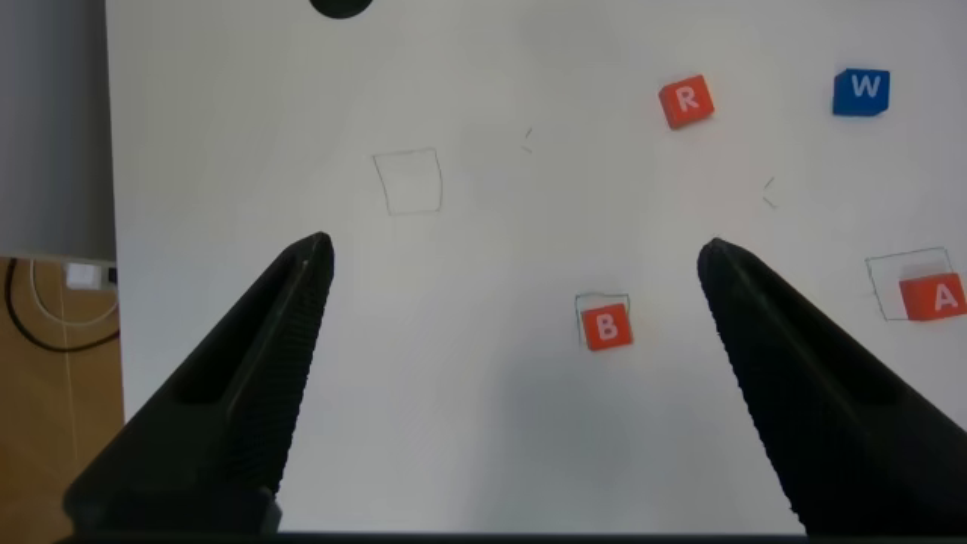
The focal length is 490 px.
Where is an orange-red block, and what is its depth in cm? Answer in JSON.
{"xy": [931, 293], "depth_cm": 34.0}
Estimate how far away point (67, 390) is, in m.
1.125
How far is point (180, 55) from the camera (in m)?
0.393
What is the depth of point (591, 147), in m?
0.370
